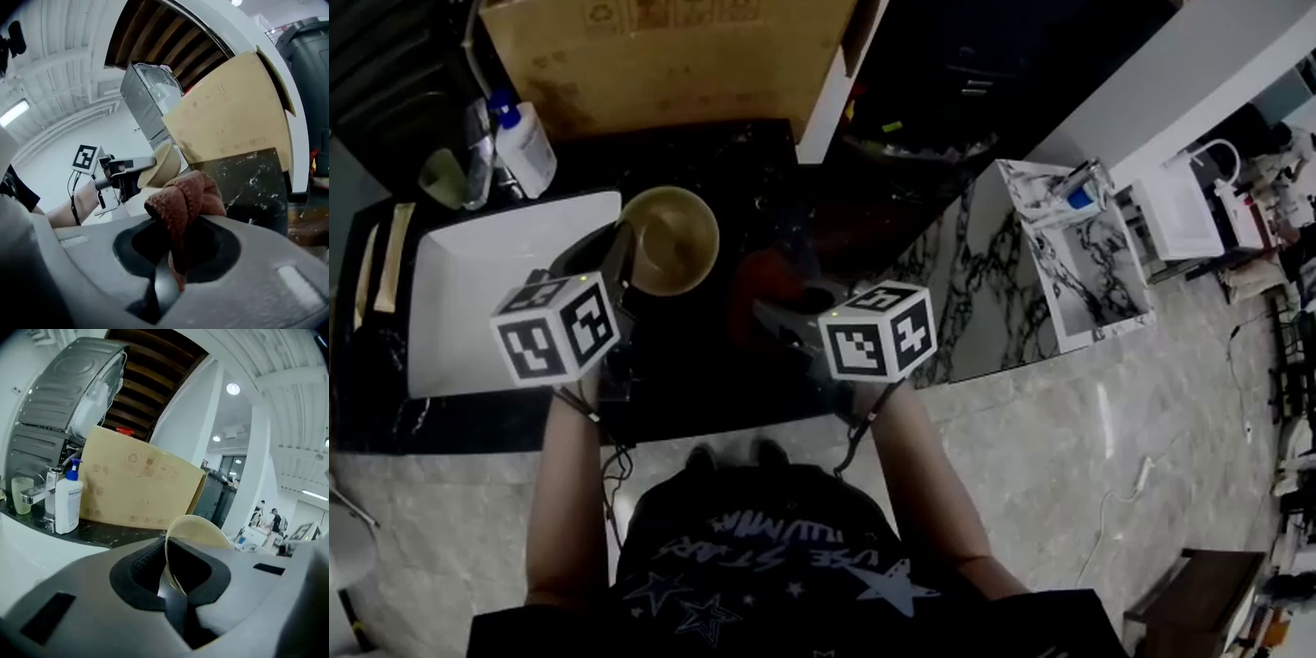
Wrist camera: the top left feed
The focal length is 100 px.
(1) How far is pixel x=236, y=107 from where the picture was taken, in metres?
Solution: about 0.26m
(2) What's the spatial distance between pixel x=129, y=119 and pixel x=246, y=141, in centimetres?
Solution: about 300cm
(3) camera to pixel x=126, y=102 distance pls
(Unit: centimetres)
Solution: about 116cm
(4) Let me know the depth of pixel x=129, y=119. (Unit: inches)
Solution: about 105in
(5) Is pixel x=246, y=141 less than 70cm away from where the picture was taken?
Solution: yes
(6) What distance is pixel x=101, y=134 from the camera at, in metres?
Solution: about 2.27m
